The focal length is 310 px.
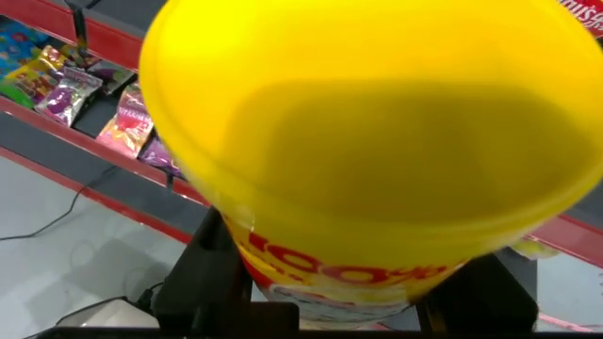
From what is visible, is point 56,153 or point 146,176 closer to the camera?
point 146,176

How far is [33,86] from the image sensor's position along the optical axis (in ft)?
2.505

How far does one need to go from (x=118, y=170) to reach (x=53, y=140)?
268 millimetres

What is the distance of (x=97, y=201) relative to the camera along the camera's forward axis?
108.8 centimetres

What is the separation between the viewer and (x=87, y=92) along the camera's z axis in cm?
75.4

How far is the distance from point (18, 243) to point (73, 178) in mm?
274

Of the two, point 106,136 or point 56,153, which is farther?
point 56,153

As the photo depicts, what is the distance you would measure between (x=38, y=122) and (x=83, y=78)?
156 millimetres

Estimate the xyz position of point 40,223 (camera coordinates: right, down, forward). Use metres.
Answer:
(-0.897, 0.180, 1.078)

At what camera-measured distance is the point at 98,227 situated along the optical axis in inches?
43.08

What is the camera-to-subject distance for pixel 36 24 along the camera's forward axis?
373 mm

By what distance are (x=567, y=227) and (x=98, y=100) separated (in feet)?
3.064

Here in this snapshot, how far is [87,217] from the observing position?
43.37 inches

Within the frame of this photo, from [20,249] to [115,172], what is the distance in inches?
15.12

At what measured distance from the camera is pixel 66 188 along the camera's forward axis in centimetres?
112.6

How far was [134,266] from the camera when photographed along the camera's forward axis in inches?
41.93

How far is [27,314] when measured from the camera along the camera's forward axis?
977mm

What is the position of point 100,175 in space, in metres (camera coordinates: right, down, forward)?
(-0.697, 0.014, 1.084)

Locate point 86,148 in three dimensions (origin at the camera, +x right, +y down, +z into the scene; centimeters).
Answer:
(-52.5, -5.7, 76.3)

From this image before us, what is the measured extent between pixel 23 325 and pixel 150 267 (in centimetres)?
38.0

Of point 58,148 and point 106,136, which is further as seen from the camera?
point 58,148
